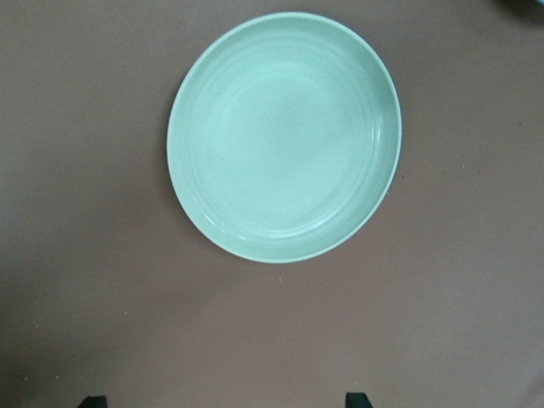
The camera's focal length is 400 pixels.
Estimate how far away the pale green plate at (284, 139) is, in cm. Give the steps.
True span ≈ 19.6 cm
Opposite edges: (168, 137), (400, 137)
Span in the image = 400 − 168 = 232 px
Distance = focal length × true span ÷ span in the image = 400 × 19.6 ÷ 232 = 33.8 cm
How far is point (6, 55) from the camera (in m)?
0.276
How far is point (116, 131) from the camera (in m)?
0.312
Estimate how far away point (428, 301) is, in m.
0.459
